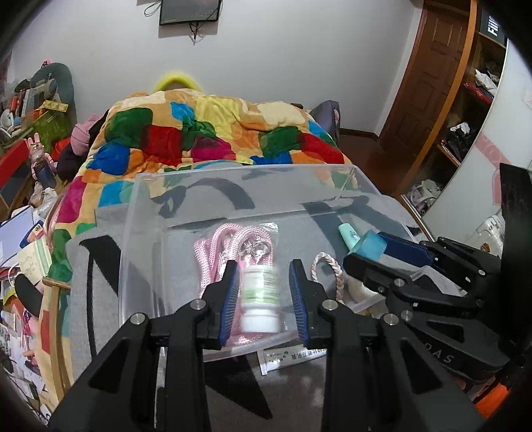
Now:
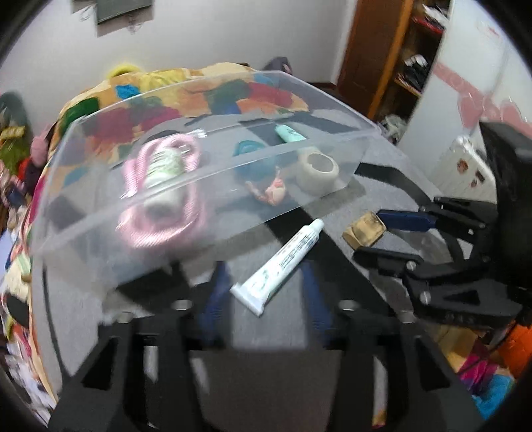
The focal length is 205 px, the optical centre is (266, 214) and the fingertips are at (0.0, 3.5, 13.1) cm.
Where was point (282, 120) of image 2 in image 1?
[342, 210]
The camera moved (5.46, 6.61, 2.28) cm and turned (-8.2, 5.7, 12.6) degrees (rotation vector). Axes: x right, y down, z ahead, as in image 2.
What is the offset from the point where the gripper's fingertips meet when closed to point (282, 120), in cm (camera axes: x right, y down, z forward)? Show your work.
Same point in image 1: (342, 210)
Lens distortion: too large to triangulate
Depth by eye: about 26.2 cm
Right of the camera: about 2.2 cm
Down from the camera: about -13.1 cm
From the fingertips = (right, down, depth) - fingertips = (2.2, -13.1, 26.2) - (0.0, 3.5, 13.1) = (2.2, -16.6, 13.1) cm
Between the fingers? no
